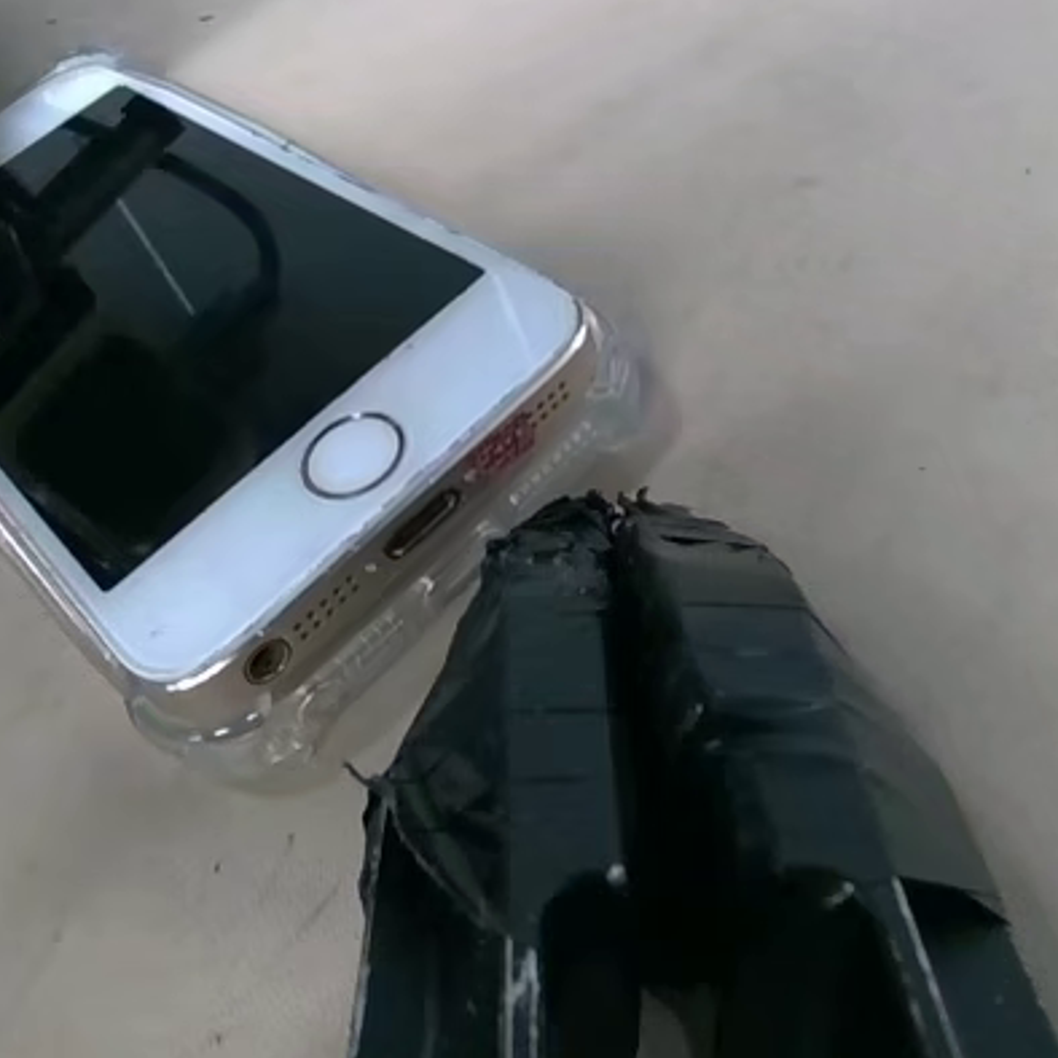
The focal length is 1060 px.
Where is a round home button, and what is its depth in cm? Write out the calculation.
Location: (353, 455)
Endpoints: (306, 486), (396, 426)
Apparent size = √((396 - 306)² + (486 - 426)²) = 108 px
Actual size ≈ 1.1 cm
Depth = focal length × actual size / apparent size = 1060 × 1.1 / 108 = 10.8 cm
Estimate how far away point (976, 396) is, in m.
0.109
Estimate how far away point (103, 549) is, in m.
0.105
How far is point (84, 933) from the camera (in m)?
0.093
